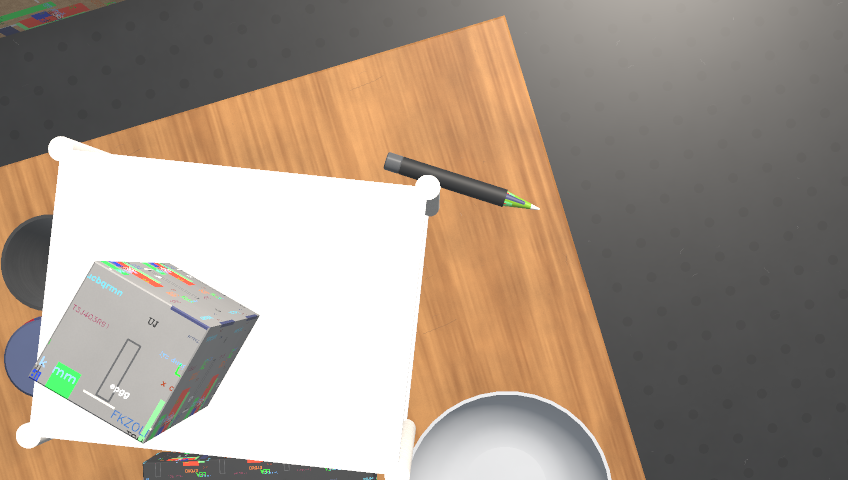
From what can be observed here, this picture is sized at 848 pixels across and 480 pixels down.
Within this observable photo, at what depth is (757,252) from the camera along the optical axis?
6.128 feet

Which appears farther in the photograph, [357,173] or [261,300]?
[357,173]

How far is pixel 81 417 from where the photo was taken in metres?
0.929

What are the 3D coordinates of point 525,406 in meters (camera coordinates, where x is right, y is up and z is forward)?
(0.089, -0.146, 1.176)

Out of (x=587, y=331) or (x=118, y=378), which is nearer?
(x=118, y=378)

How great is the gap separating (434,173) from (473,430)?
0.232 m

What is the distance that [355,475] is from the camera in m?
1.135

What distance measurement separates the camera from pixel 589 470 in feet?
3.860

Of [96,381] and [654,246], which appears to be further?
[654,246]

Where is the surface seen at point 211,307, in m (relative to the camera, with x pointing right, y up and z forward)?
(-0.129, -0.041, 0.815)

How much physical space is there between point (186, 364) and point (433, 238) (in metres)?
0.508

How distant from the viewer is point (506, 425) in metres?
1.193

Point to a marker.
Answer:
(455, 182)

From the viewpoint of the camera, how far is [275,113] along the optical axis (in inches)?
47.69

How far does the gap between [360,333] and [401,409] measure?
0.196ft

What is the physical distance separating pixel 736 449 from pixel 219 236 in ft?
3.719

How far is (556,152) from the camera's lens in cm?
187.4

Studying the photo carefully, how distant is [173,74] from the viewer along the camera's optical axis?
6.172ft
